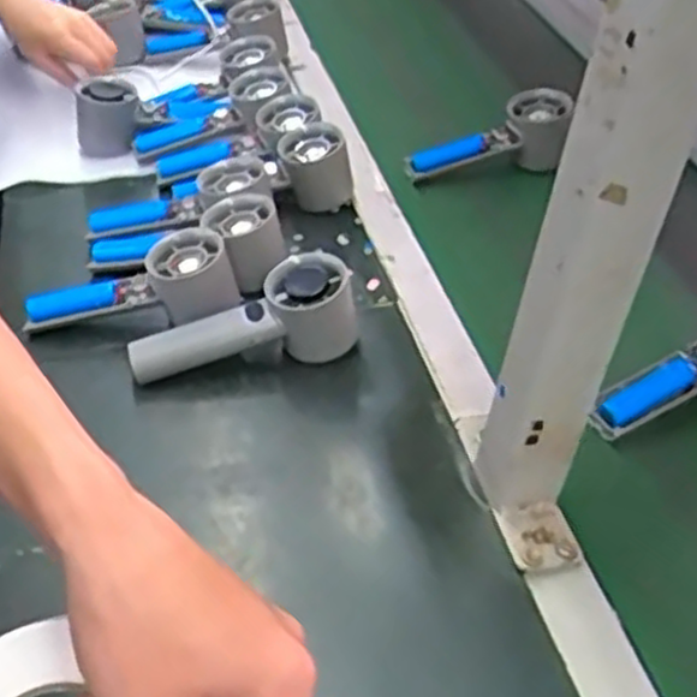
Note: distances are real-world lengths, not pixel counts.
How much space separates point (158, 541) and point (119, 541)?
0.02 meters

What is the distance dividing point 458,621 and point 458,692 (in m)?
0.04

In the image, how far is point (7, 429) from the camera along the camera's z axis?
295 mm

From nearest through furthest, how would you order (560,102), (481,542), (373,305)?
1. (481,542)
2. (373,305)
3. (560,102)

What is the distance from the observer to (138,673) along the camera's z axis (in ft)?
0.90

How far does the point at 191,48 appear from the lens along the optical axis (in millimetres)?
944

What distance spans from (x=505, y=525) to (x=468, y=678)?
0.10 meters

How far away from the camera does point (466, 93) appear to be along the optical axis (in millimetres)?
1025

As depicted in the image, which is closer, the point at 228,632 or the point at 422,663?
the point at 228,632

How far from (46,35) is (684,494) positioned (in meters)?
0.71

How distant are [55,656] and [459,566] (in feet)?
0.83

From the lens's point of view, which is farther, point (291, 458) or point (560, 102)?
point (560, 102)

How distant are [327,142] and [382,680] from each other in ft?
1.50

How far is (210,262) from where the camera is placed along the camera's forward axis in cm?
62.7

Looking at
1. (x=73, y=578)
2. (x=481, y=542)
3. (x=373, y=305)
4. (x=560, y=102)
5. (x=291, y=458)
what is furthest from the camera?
(x=560, y=102)

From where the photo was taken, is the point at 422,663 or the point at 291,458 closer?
the point at 422,663

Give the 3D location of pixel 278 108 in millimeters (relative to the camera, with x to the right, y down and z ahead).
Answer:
(-63, -214, 792)

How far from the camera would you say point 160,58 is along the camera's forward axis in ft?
3.14

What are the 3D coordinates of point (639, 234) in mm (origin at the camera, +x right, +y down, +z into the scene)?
(129, -51, 404)

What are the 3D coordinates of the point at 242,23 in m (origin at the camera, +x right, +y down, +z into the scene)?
(-0.115, -0.350, 0.951)

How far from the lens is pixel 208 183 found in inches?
28.20

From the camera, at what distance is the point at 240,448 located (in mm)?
575

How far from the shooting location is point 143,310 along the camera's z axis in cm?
64.5
